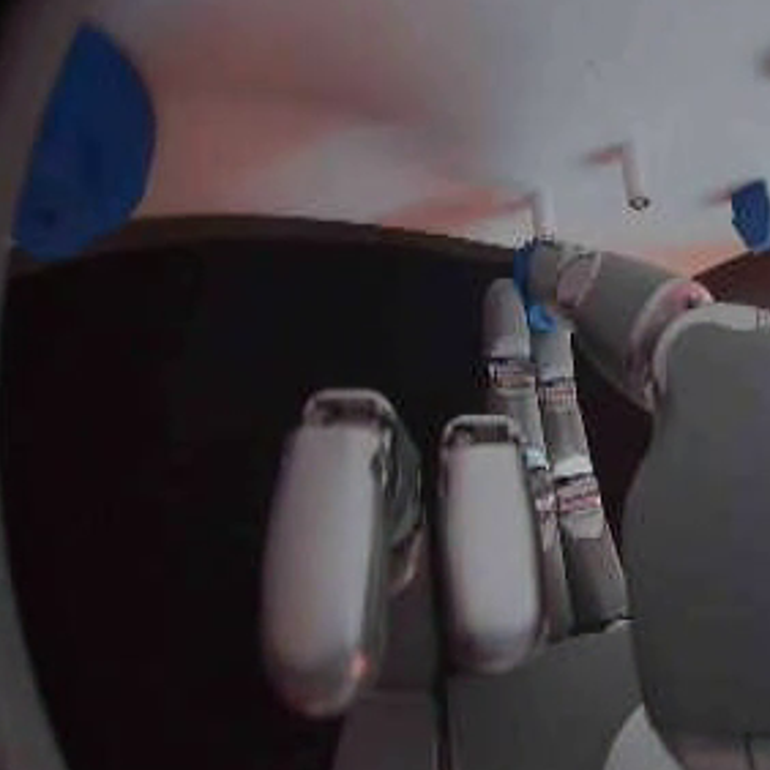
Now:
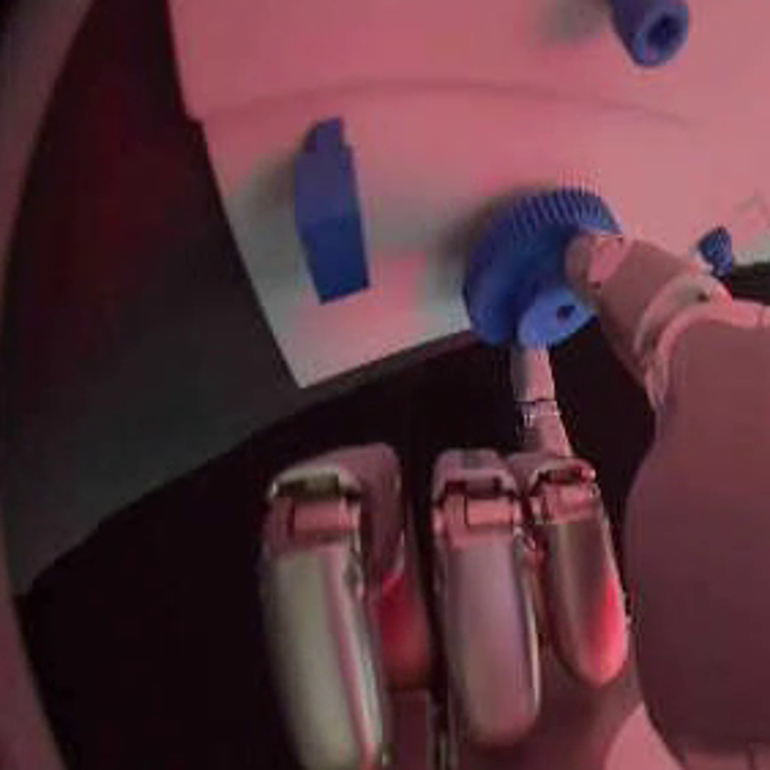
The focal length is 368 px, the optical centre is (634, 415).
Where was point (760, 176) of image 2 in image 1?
[621, 105]
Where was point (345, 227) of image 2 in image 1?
moved
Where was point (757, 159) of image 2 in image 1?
[606, 55]
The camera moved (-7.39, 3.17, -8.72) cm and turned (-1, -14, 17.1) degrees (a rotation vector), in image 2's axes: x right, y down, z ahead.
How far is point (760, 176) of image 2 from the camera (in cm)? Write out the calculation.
Match in image 1: (621, 105)
Lens distortion: too large to triangulate
Depth: about 18.4 cm
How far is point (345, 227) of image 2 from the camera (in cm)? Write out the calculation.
Match in image 1: it moved, so can't triangulate
Depth: about 5.3 cm
